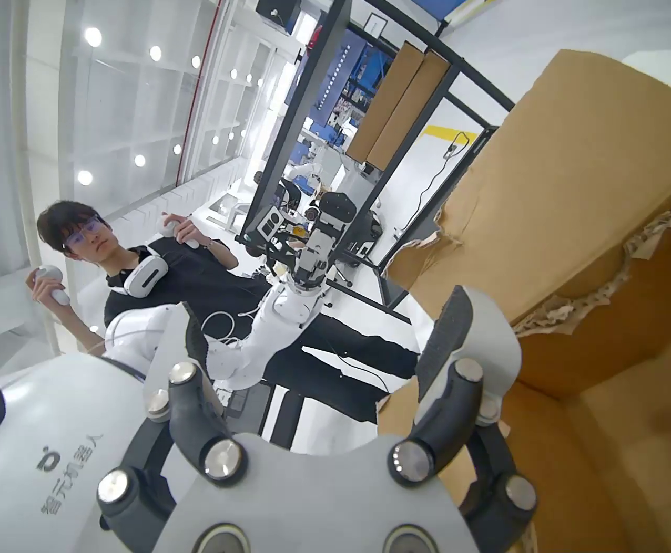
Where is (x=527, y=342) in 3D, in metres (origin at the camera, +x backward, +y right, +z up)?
(-0.229, 0.173, -0.061)

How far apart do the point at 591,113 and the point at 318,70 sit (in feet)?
2.274

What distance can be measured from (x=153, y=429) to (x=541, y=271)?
0.833 ft

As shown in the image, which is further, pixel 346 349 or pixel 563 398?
pixel 346 349

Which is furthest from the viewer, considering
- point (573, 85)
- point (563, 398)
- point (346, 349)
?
point (346, 349)

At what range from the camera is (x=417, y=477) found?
5.3cm

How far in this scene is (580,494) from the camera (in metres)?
0.179

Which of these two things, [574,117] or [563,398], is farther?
[563,398]

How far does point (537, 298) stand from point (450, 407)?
188mm

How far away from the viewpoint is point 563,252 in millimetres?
188

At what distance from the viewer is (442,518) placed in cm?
5.1

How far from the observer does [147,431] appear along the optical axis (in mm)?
71

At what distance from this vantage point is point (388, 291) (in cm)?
101.4

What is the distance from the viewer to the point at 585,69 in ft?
0.563

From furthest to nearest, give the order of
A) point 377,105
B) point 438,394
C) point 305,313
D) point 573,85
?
point 377,105, point 305,313, point 573,85, point 438,394

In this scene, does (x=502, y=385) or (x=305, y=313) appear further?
(x=305, y=313)

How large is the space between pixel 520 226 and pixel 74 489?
1.519 feet

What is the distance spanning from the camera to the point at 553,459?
193mm

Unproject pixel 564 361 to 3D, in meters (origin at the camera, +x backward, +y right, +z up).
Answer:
(-0.239, 0.219, -0.083)

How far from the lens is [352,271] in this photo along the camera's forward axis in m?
2.430

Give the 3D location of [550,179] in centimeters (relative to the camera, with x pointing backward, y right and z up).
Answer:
(-19.3, 16.7, 7.4)

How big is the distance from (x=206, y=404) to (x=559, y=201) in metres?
0.256

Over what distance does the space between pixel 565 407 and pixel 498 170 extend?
0.258 meters
